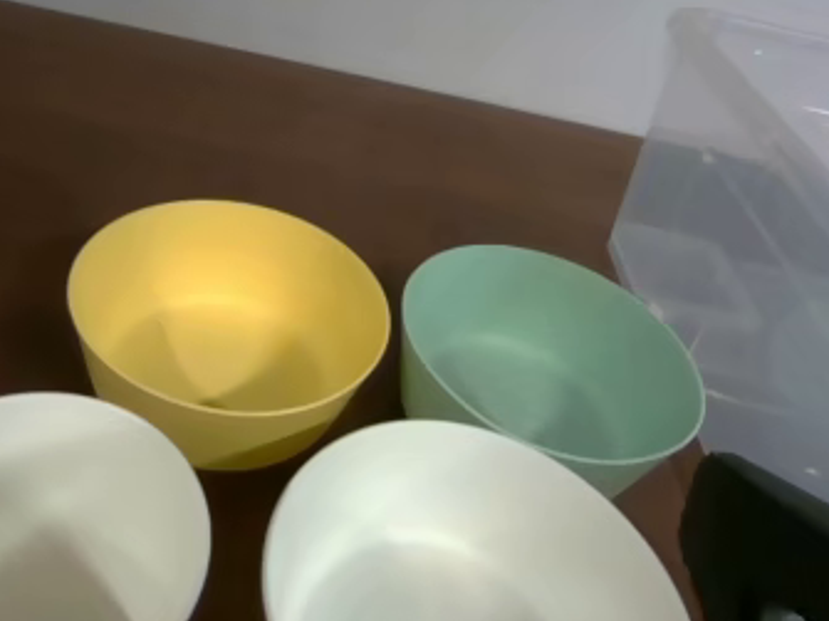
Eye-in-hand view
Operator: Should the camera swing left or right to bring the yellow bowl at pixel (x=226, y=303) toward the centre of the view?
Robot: left
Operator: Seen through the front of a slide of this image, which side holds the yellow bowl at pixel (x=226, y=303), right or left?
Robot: left
